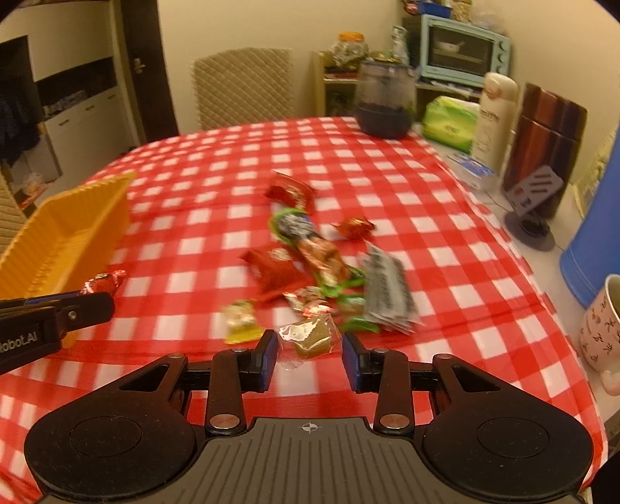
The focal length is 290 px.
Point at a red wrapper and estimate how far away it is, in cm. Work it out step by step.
Location: (285, 189)
Edges: (269, 183), (314, 201)
Span in the image = √((314 − 269)² + (201 − 183)²) = 48 px
Actual span ≈ 5.8 cm
Depth = focal length × actual span ÷ span in the image = 290 × 5.8 ÷ 48 = 35.0 cm
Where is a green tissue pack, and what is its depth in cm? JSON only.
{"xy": [448, 121], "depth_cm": 50.0}
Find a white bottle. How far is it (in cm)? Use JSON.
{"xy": [498, 100], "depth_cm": 33.9}
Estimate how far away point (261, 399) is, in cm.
18.9
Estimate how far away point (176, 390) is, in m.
0.071
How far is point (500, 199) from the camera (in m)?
0.374
